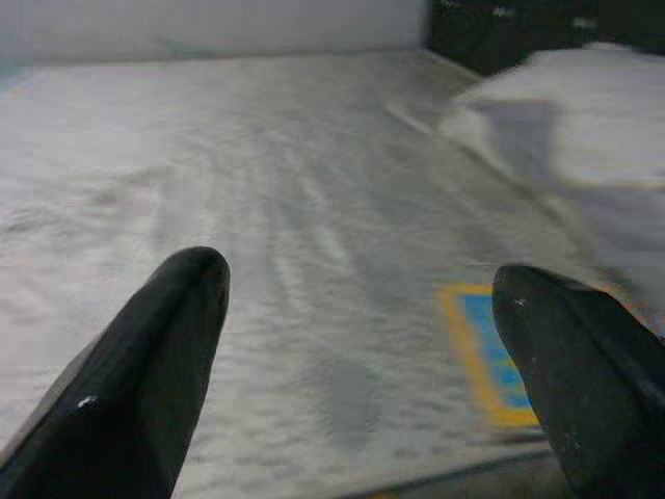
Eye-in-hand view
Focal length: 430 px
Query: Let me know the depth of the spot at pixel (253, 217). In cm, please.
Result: 53.1 centimeters
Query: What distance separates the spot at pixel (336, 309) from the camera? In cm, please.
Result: 40.0 centimeters
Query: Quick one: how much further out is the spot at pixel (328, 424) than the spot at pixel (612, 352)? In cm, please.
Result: 24.0 centimeters
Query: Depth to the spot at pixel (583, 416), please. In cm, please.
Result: 7.0 centimeters
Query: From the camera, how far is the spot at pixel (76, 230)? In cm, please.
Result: 50.3 centimeters
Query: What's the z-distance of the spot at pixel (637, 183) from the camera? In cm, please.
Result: 44.0 centimeters
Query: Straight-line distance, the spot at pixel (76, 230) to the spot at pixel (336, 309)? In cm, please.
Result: 33.7 centimeters
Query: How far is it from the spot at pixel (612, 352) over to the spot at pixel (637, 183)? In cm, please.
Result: 47.0 centimeters
